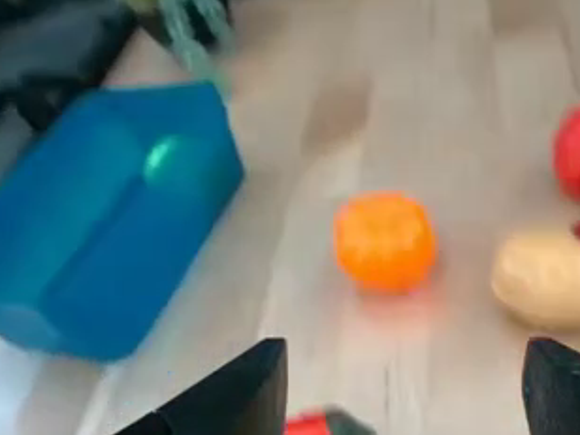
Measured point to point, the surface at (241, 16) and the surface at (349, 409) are 48.4 centimeters apart.
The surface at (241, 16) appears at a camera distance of 65.1 centimeters.
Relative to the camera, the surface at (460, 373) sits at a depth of 26.6 centimeters.
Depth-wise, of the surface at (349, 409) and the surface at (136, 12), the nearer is the surface at (349, 409).
